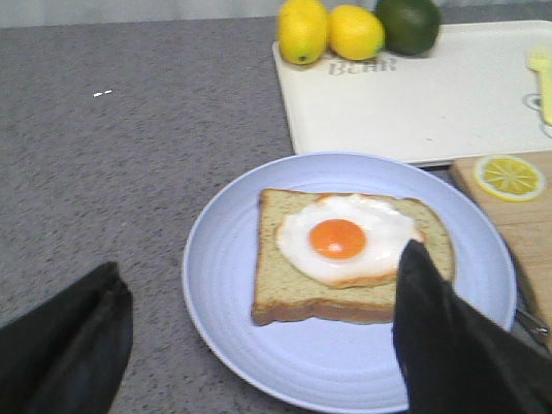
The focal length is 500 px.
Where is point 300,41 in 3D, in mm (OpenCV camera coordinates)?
(28, -186, 564)

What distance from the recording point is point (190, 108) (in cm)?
54.3

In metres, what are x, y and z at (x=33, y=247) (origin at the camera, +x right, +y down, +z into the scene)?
(-0.192, 0.032, 0.404)

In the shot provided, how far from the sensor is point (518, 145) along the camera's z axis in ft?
1.598

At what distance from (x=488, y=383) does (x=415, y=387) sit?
25 mm

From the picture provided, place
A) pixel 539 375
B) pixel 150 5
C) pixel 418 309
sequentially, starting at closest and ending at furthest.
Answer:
1. pixel 539 375
2. pixel 418 309
3. pixel 150 5

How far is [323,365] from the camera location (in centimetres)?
32.6

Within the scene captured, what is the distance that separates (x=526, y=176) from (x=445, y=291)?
1.254 ft

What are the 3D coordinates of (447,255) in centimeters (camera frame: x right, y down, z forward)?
(12.2, 3.4, 36.4)

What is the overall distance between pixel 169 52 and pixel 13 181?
264 mm

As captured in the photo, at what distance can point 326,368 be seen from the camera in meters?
0.325

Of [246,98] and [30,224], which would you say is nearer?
[30,224]

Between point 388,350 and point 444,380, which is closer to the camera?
point 444,380

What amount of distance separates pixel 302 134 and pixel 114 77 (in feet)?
0.806

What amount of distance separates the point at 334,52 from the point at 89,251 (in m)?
0.386

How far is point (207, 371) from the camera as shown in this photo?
12.93 inches

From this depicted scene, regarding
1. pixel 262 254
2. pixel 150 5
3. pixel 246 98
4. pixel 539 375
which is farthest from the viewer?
pixel 150 5

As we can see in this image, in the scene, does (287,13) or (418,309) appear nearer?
(418,309)

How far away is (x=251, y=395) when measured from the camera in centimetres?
31.7

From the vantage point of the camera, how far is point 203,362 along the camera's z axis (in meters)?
0.333

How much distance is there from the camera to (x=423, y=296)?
0.325 ft

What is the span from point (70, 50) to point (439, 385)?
65.6 cm

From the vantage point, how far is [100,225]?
1.379 ft
